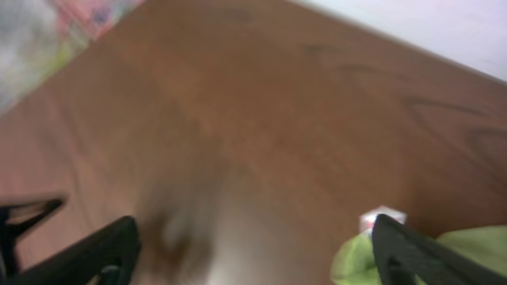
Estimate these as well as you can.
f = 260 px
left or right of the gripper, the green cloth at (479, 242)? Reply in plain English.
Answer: Hmm, right.
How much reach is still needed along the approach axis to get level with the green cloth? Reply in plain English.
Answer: The green cloth is 15.1 centimeters ahead.
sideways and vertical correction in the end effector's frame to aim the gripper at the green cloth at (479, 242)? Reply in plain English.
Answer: You'd move 26.5 centimeters right and 15.9 centimeters down.
